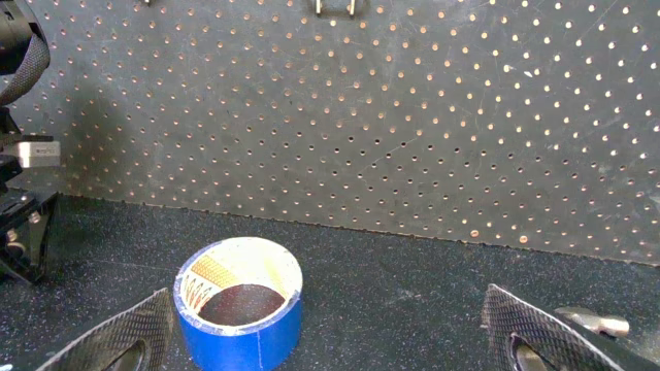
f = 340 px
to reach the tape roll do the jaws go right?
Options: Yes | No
No
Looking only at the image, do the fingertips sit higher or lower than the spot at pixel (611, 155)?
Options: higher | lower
lower
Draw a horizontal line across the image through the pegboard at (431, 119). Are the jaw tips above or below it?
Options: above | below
below
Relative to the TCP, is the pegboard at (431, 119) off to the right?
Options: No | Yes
Yes
